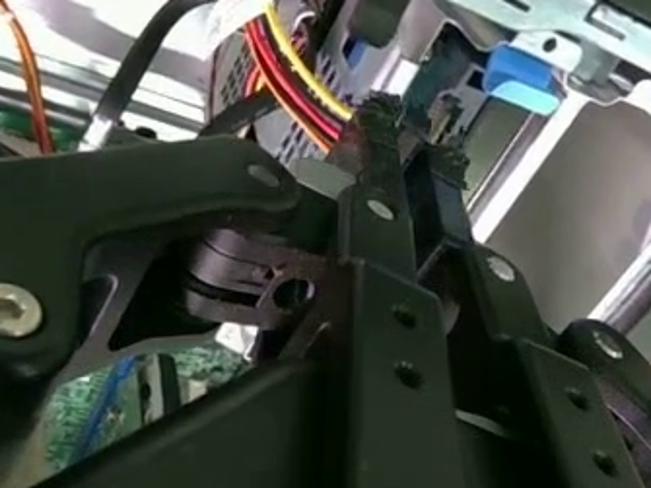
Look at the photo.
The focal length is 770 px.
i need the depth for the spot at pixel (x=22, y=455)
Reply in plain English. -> Its depth is about 7.1 centimeters.
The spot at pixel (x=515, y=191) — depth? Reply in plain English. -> Maybe 19.1 centimeters.
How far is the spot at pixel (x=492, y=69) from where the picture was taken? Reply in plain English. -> Depth: 16.4 centimeters.
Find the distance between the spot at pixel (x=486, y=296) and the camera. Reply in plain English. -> The depth is 11.6 centimeters.
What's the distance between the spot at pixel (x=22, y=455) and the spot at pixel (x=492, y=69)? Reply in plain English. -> Roughly 12.6 centimeters.
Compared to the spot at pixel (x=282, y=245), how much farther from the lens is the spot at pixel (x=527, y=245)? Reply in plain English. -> I'd say 15.8 centimeters.
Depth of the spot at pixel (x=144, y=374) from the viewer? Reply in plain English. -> It's about 36.0 centimeters away.
